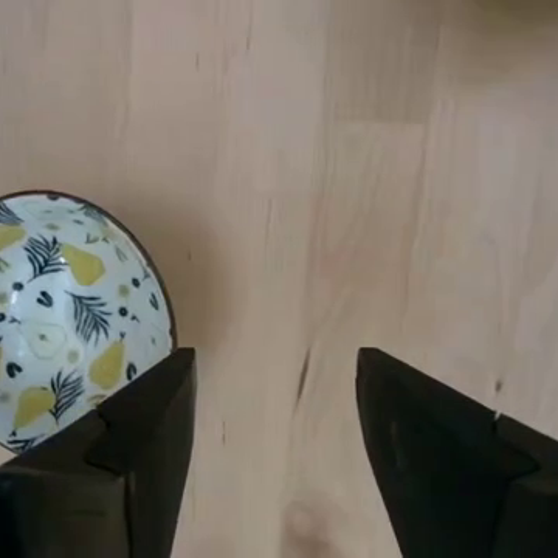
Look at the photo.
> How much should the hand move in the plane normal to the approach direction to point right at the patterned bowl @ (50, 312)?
left by 9.9 cm, down by 5.0 cm
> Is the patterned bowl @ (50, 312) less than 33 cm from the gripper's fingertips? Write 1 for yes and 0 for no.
1
